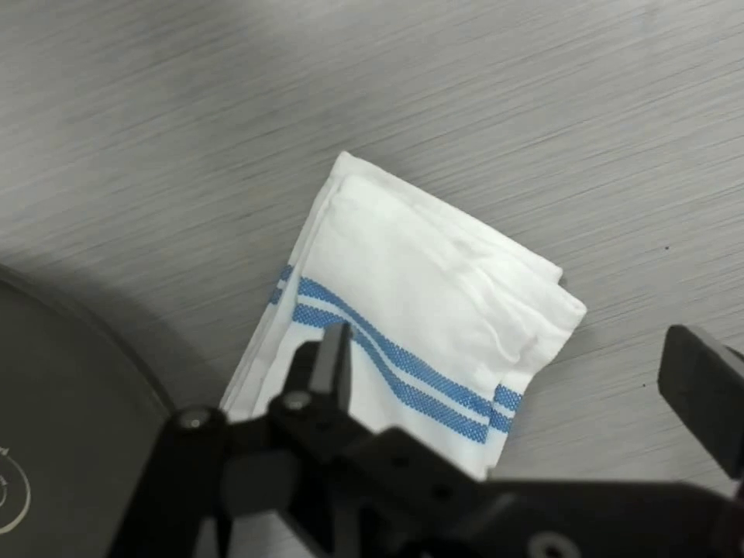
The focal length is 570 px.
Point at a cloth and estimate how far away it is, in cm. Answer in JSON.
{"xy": [453, 303], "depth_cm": 29.0}
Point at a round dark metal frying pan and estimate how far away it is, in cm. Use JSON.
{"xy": [36, 408], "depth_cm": 33.1}
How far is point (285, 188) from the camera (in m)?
0.299
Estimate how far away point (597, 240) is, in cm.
29.8
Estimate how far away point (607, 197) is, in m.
0.294
